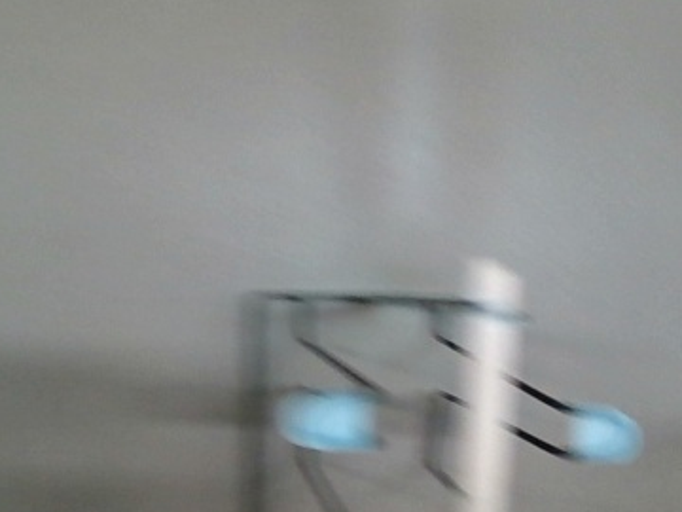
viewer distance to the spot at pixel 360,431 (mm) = 404
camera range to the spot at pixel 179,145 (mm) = 396
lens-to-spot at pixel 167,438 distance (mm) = 387
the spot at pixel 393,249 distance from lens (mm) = 415
